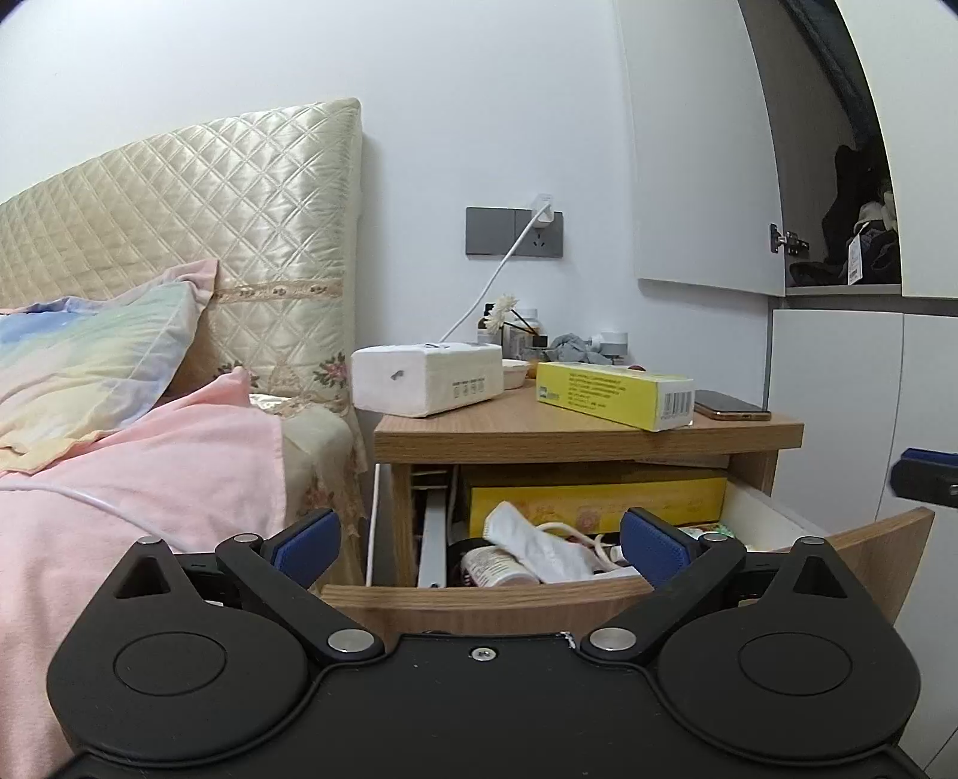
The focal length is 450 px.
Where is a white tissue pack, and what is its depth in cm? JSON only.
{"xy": [429, 377], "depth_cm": 35.4}
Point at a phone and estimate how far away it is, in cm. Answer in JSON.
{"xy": [730, 405], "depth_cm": 39.6}
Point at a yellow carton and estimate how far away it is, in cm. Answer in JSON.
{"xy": [617, 395], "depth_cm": 35.5}
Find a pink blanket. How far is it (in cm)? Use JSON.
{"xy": [138, 480], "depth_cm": 22.5}
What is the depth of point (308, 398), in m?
0.61
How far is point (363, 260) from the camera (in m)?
0.71
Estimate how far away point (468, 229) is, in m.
0.72
